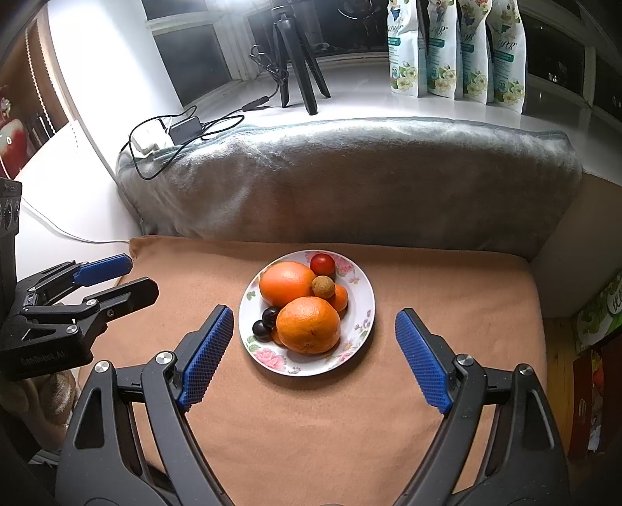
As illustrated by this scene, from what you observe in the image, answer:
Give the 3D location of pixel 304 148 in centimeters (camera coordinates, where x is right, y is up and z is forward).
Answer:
(-0.9, 10.9, 25.5)

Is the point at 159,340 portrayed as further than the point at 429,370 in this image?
Yes

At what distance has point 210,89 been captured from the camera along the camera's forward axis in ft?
2.403

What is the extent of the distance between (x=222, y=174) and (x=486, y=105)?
0.431 metres

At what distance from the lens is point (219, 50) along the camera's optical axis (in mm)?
700

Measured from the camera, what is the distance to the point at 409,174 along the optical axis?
0.242 meters

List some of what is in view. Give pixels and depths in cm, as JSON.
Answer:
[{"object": "tomato", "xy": [322, 264], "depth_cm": 31.4}, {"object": "flowered plate", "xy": [361, 311], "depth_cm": 28.2}]

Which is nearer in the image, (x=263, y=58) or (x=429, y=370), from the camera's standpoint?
(x=429, y=370)

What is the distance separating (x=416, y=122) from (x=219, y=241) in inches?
15.74

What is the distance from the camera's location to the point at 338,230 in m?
0.341

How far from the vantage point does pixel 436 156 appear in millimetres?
215

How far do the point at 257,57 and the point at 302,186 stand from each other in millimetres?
216

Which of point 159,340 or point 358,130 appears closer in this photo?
point 358,130

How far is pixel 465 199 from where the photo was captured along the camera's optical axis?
241 millimetres

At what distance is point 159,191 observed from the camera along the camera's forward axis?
1.242 ft

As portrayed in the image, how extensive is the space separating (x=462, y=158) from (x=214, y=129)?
1.360 feet

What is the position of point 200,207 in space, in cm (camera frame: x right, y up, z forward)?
(-19.0, 6.4, 37.1)

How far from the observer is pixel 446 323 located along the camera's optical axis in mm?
259
